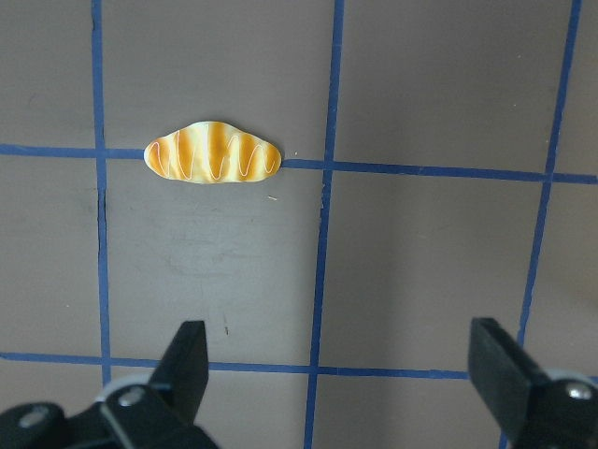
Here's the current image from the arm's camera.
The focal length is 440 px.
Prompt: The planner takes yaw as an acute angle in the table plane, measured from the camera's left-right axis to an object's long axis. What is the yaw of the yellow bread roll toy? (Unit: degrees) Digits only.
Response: 0

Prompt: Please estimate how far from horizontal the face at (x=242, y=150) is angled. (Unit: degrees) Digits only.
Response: 18

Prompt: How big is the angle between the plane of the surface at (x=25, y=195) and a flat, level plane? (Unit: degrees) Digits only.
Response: 0

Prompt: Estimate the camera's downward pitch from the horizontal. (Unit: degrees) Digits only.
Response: 78

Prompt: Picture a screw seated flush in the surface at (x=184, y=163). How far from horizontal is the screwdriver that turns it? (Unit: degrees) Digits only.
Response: 84

